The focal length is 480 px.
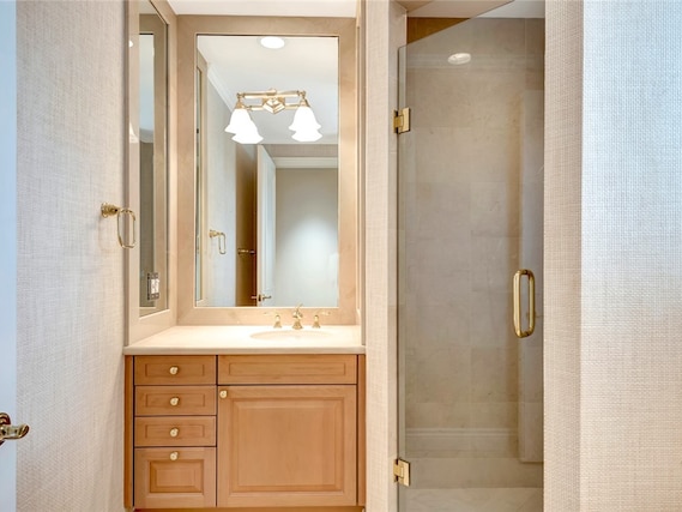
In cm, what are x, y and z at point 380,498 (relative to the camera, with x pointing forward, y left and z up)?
(191, -16, -97)

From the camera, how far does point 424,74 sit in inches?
75.3

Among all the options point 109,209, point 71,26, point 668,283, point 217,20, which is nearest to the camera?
point 668,283

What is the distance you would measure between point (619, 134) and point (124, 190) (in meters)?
1.82

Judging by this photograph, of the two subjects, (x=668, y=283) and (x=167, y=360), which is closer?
(x=668, y=283)

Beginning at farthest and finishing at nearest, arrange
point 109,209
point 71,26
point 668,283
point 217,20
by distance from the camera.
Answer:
point 217,20
point 109,209
point 71,26
point 668,283

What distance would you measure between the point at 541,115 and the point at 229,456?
183 cm

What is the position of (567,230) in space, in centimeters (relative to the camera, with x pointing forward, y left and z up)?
(132, -63, 7)

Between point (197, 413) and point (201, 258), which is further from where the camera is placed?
point (201, 258)

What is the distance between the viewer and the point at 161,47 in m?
2.45

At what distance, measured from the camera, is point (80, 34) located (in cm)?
163

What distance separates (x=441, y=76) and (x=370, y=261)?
80cm

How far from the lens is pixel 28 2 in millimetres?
1319

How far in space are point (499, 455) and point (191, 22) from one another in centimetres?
263

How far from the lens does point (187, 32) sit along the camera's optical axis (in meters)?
2.63

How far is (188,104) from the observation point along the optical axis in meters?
2.63

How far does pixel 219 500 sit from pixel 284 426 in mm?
419

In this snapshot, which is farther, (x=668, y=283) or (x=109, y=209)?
(x=109, y=209)

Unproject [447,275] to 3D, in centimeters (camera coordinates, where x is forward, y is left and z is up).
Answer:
(192, -43, -8)

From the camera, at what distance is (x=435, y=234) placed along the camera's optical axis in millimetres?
1922

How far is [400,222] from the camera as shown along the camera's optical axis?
193cm

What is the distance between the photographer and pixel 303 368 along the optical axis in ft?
6.66

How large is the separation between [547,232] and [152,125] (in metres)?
1.88
